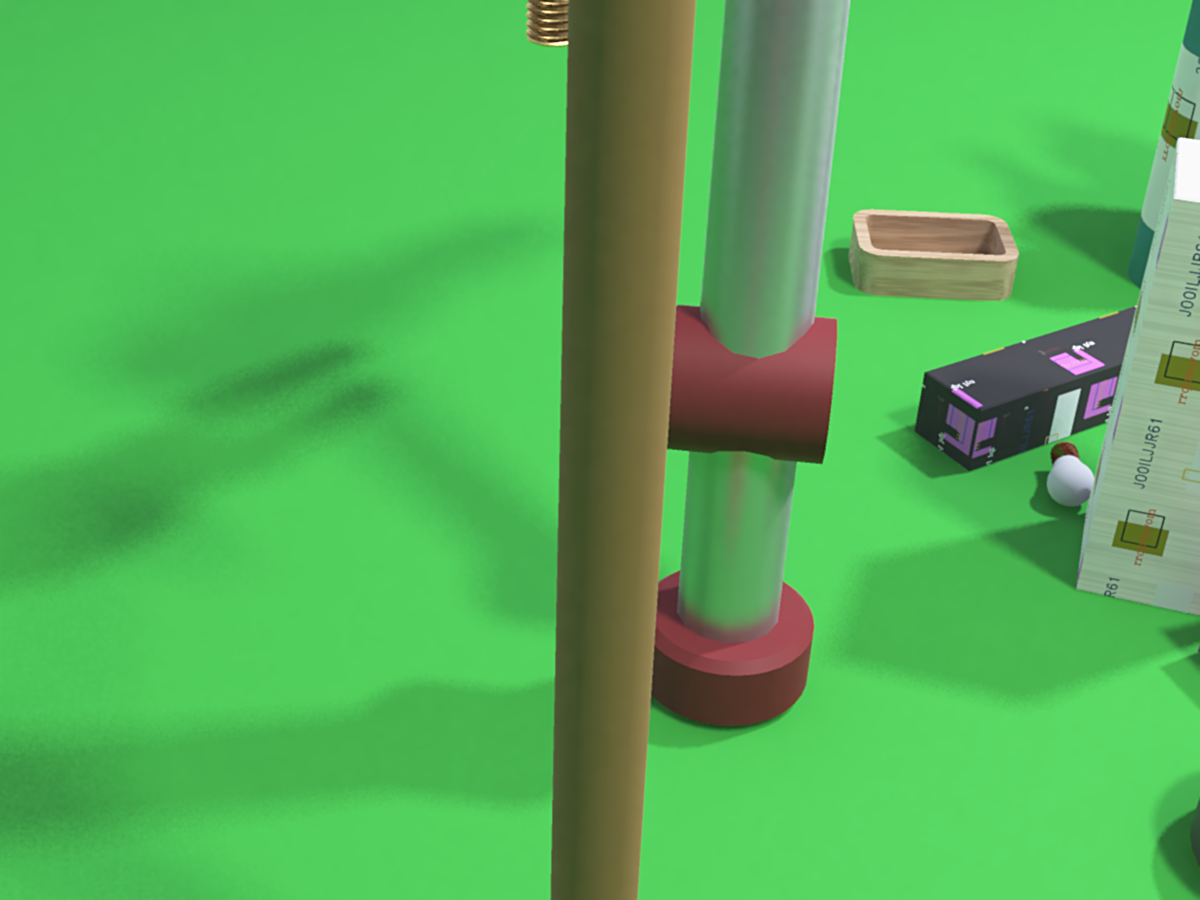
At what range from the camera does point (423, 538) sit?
74.9 centimetres

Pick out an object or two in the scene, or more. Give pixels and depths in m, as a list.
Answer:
- tray [932, 266]: 0.959 m
- bulb [1069, 476]: 0.775 m

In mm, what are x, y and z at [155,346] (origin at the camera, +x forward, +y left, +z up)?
(892, 251, 58)

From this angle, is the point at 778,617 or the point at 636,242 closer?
the point at 636,242

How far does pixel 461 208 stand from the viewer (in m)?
1.058

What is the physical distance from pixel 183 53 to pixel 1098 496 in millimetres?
881

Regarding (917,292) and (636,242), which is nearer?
(636,242)

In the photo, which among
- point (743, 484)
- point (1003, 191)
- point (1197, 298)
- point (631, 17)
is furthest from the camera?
point (1003, 191)

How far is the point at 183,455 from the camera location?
0.802 m

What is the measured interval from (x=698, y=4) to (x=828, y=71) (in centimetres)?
94.6

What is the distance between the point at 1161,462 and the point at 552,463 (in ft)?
0.964

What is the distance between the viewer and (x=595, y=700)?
37.3 cm

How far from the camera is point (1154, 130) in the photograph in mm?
1215

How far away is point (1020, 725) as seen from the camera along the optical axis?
654mm

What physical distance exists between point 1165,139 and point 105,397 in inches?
24.90

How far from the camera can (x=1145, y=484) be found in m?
0.692

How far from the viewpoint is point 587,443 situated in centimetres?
33.5

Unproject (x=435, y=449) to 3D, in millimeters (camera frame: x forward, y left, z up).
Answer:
(813, 85, 0)
